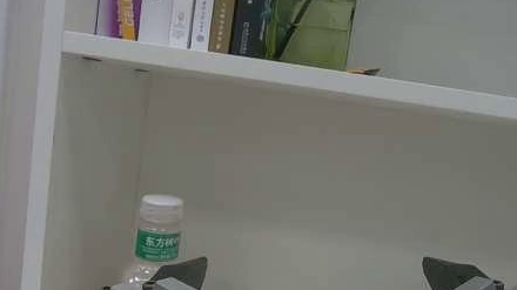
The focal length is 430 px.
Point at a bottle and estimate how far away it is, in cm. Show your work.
Location: (161, 211)
Endpoints: (136, 236), (180, 246)
Span in pixels = √((180 − 136)² + (246 − 236)²) = 45 px
Actual span ≈ 4.0 cm
Distance from the camera = focal length × actual span / span in pixels = 430 × 4.0 / 45 = 38.2 cm
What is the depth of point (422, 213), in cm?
56.6
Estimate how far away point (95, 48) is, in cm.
35.0
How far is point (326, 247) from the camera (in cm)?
57.4
